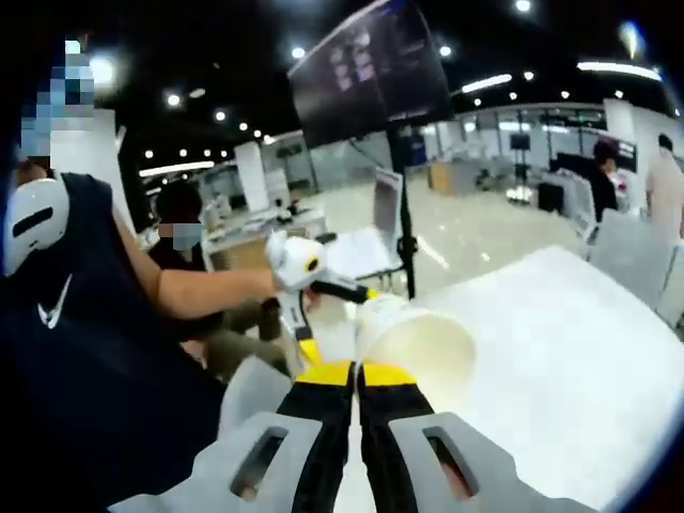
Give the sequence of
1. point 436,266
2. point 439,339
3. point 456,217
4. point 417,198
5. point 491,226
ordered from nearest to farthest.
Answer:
point 439,339 < point 436,266 < point 491,226 < point 456,217 < point 417,198

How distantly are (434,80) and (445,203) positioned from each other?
445.8 cm

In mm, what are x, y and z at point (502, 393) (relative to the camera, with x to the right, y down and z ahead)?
(324, 289, 347)

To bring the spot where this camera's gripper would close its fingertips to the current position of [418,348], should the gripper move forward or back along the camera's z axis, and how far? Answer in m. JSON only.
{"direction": "back", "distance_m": 0.022}

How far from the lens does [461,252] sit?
2540 mm

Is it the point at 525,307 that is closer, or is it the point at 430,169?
the point at 525,307

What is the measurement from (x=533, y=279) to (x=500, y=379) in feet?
1.53

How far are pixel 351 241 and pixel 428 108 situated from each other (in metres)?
0.56

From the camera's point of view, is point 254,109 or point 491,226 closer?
point 491,226

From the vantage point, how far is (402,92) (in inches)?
14.88

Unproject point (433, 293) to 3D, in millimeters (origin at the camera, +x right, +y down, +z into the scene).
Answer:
(268, 110, 717)

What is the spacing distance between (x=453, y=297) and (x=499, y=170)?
17.413ft

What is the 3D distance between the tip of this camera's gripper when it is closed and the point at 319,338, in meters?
0.55

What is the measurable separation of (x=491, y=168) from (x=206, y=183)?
7.59 meters

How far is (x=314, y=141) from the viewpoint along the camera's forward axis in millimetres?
710

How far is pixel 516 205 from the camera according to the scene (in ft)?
11.88

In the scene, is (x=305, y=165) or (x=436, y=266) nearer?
(x=436, y=266)

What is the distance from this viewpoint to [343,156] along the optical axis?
19.486ft

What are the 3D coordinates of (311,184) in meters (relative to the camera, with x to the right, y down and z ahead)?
(-1.188, -2.186, 6.215)

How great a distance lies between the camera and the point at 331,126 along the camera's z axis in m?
0.61

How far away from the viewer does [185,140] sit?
342.0cm

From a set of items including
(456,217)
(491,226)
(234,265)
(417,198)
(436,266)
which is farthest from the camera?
(417,198)

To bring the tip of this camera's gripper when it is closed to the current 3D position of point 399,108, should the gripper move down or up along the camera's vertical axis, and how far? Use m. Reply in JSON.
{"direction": "up", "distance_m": 0.388}

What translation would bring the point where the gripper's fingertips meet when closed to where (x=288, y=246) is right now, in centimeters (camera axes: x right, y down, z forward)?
(-10.1, -7.5, 17.9)

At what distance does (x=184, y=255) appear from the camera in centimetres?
74.6

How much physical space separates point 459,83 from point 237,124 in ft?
16.22

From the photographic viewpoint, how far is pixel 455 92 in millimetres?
3547
